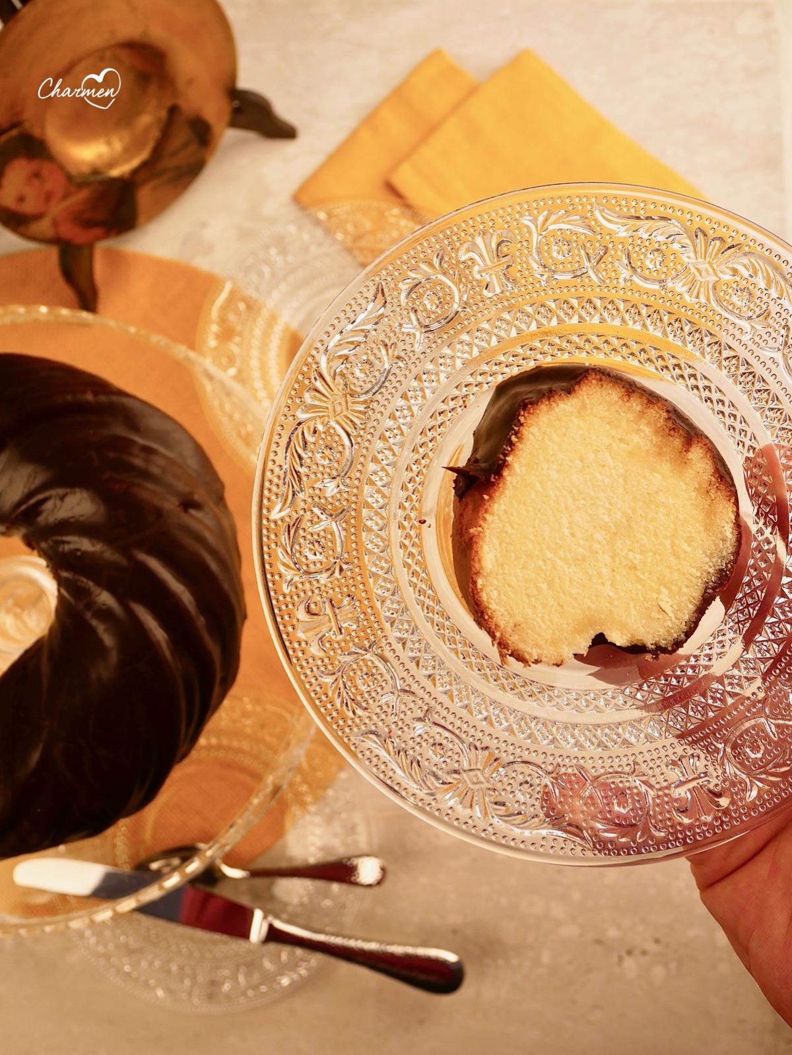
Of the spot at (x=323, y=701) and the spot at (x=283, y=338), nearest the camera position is the spot at (x=323, y=701).
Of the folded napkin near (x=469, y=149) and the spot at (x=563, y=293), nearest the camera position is the spot at (x=563, y=293).
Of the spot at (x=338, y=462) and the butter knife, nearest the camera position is the spot at (x=338, y=462).
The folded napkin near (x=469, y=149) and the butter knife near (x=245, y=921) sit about thirty-three centimetres from each other.
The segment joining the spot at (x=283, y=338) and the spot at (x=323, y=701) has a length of eighteen centimetres.
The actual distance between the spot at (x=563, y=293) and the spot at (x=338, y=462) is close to nine centimetres.
